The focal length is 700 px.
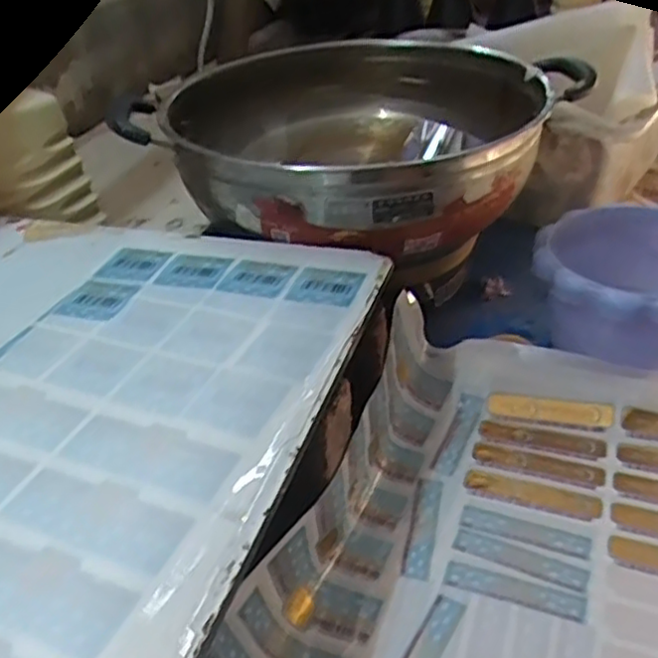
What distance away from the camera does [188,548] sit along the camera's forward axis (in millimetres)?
317

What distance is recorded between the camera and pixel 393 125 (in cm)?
69.8

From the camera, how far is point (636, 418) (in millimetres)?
533

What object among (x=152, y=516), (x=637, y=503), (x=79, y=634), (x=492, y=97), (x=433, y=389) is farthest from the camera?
(x=492, y=97)

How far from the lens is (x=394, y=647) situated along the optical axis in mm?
405

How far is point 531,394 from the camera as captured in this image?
56.6 centimetres

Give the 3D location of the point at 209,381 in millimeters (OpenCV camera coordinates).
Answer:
(-69, 30, 404)

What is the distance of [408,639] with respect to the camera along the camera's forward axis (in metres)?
0.41

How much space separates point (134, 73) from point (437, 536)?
1.10 m

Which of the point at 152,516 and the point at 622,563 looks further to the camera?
the point at 622,563

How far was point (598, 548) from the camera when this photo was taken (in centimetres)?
45.5

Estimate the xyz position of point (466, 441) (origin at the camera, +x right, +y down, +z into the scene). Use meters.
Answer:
(0.107, 0.087, 0.542)

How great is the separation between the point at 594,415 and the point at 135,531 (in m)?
0.37

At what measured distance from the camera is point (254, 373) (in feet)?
1.34

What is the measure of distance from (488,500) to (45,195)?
46.2 centimetres

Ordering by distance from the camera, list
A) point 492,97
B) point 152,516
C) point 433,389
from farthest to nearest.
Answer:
point 492,97, point 433,389, point 152,516

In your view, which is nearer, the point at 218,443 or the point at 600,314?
the point at 218,443

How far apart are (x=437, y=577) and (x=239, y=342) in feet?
0.64

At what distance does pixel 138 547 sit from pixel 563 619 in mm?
255

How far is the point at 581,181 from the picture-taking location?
71.7cm

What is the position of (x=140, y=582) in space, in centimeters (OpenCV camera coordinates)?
(-8.2, 11.1, 30.5)

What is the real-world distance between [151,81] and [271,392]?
1.07 metres

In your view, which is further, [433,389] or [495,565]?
[433,389]
